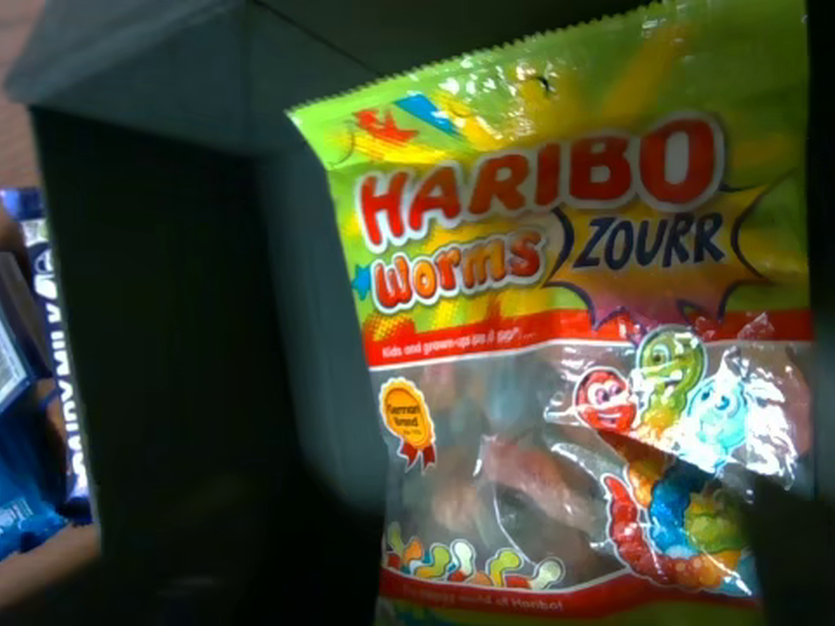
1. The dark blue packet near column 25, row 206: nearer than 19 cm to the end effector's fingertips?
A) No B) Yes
A)
